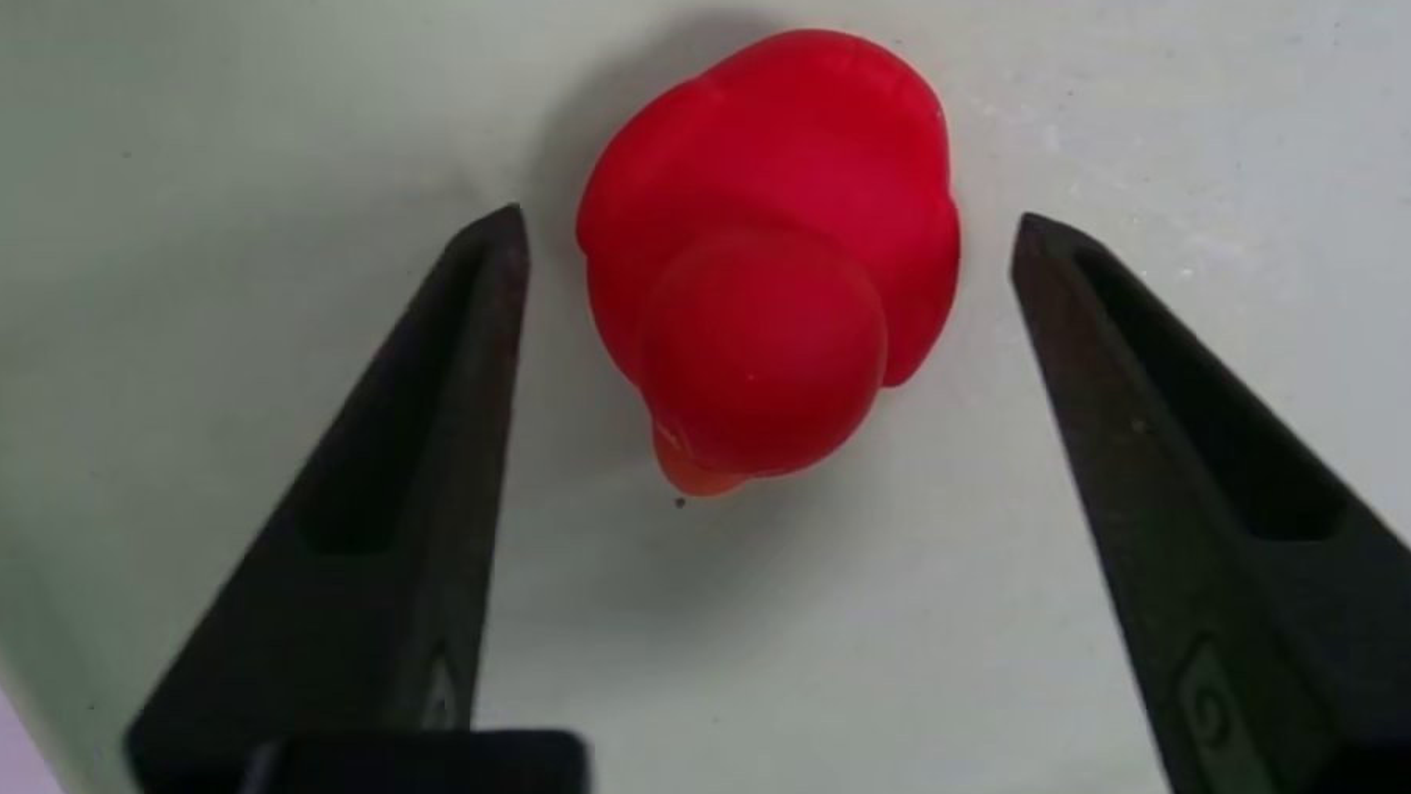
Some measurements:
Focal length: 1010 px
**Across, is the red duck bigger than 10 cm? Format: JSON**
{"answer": false}

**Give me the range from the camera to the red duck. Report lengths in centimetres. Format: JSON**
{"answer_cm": 10.2}

